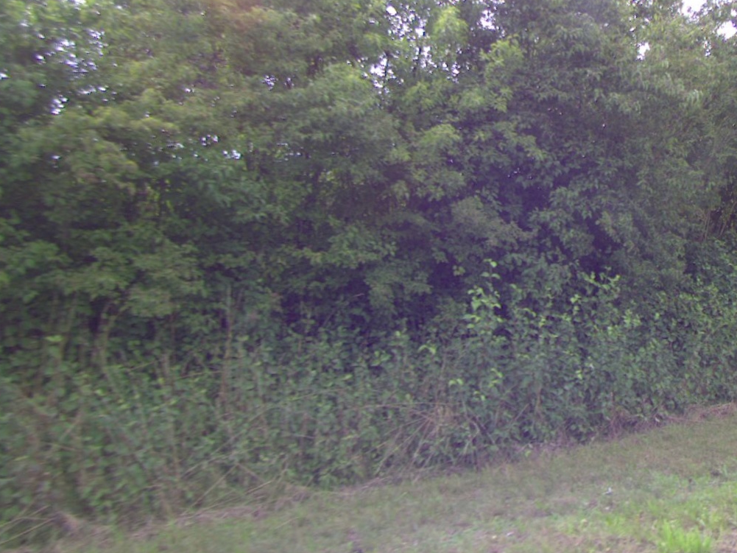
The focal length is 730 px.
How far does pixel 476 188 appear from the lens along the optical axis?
25.7ft

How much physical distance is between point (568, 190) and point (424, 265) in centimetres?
167

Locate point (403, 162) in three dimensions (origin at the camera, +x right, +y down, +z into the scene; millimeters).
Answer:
(331, -1009, 6731)

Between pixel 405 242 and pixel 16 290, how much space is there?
3493mm

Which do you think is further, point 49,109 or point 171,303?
point 49,109

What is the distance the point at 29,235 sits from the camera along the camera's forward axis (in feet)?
20.2

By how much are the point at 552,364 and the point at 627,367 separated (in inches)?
30.7

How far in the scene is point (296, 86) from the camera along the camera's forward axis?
21.2 ft

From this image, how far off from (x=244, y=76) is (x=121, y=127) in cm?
222

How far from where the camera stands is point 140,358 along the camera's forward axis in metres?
6.17

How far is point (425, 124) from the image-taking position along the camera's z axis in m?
7.46

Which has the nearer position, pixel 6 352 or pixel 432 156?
pixel 6 352

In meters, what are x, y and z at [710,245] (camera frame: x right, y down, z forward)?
(4.85, -0.42, 9.77)

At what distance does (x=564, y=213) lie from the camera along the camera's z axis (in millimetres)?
7187

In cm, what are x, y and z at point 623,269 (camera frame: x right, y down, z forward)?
(286, -7, 785)

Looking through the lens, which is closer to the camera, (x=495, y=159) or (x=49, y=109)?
(x=49, y=109)

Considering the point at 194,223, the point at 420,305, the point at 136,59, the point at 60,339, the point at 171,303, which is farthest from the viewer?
the point at 420,305

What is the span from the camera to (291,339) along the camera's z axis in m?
6.84

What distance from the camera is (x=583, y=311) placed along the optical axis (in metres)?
7.85

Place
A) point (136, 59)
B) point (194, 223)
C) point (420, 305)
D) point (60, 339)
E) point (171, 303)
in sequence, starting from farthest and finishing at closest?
point (420, 305) → point (194, 223) → point (136, 59) → point (171, 303) → point (60, 339)

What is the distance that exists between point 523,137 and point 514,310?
169 centimetres

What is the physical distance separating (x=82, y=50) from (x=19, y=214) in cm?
130

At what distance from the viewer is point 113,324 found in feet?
20.7
